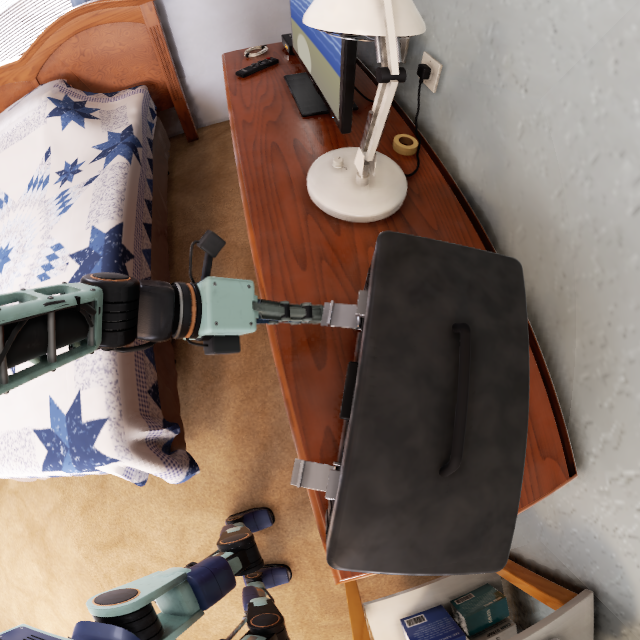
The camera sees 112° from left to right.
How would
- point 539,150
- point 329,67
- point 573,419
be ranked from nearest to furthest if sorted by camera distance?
point 539,150, point 573,419, point 329,67

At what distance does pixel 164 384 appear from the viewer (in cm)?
102.9

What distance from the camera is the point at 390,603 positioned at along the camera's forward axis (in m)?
0.716

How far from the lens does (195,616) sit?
1.260 ft

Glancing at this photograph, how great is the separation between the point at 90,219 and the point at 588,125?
4.368 ft

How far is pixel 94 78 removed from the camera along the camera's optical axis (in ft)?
3.784

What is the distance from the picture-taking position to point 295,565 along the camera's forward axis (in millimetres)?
1010

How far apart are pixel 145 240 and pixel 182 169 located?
881 mm

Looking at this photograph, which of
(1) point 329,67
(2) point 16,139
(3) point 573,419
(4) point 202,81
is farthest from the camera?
(4) point 202,81

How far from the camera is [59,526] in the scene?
3.284 ft

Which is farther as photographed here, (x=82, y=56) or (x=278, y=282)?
(x=82, y=56)

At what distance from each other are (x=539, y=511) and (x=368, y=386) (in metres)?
0.691

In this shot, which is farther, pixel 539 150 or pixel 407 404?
pixel 539 150

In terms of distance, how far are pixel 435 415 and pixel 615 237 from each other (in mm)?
369

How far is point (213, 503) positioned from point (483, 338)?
119.9cm

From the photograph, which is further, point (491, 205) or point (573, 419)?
point (491, 205)

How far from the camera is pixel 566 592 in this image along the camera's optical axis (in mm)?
398

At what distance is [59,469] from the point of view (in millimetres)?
630

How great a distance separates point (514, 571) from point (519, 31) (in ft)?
4.054

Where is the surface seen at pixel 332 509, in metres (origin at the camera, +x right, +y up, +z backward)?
(0.015, -0.221, -0.336)

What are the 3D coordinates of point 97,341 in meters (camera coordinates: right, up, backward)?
(-0.200, -0.019, -0.246)

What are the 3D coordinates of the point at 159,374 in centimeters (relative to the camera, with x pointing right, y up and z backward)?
(-54.8, -18.6, -101.1)

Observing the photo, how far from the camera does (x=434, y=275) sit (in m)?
0.373
